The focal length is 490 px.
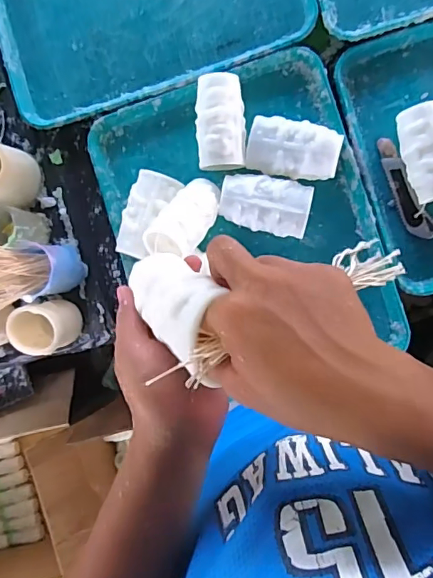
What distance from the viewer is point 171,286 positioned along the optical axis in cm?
33.7

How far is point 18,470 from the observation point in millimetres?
1427

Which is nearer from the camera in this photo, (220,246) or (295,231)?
(220,246)

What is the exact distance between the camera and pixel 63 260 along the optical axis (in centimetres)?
65.0

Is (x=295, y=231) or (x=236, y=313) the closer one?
(x=236, y=313)

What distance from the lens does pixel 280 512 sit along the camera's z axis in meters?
0.327

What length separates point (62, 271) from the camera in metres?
0.640

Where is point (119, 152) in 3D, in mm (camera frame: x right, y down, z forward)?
(-141, -200, 704)

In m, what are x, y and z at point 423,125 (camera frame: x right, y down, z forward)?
(0.256, -0.203, 0.588)

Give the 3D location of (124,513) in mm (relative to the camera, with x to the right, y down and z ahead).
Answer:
(-64, 156, 350)

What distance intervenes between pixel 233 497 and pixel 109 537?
0.092 metres

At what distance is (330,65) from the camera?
655 millimetres

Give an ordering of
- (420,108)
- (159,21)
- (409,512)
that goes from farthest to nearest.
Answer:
(159,21) → (420,108) → (409,512)

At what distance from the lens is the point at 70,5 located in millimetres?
687

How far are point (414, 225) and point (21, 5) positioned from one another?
0.639 m

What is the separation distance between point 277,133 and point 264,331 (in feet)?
1.352

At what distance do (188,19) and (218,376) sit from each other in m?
0.556

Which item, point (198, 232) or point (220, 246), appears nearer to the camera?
point (220, 246)

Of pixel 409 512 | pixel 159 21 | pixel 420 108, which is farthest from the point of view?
pixel 159 21

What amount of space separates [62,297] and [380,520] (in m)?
0.541

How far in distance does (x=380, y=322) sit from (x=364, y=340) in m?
0.402

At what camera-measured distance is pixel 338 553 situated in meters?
0.297

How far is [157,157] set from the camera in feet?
2.261
